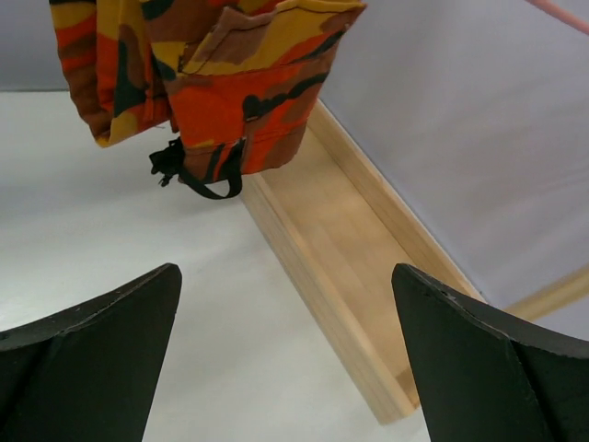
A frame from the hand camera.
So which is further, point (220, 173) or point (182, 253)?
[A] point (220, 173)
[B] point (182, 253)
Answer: [B]
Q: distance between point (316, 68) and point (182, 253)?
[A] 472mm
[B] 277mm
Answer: [B]
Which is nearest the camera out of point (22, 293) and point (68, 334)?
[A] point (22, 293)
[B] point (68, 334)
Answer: [B]
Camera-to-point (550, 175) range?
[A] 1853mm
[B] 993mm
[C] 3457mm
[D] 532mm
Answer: [D]
